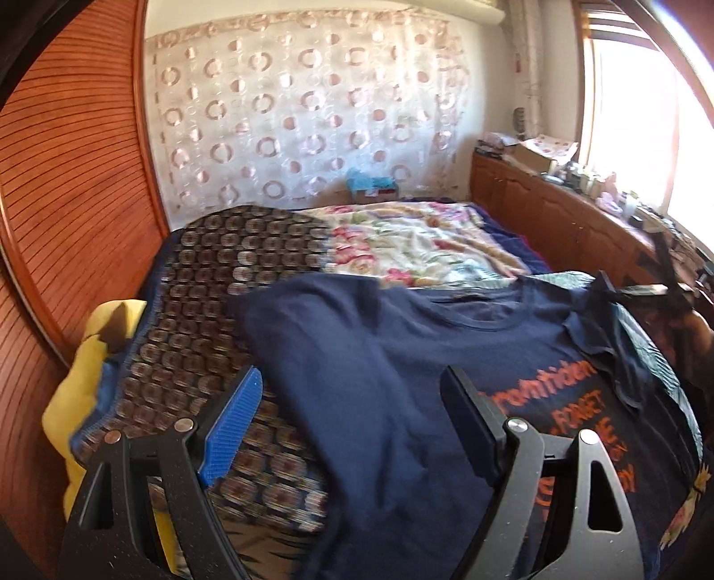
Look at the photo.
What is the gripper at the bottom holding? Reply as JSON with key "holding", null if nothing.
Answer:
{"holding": null}
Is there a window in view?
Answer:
Yes, there is a bright window on the right.
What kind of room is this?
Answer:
It looks like a bedroom.
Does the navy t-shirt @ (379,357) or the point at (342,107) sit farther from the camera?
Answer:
The point at (342,107).
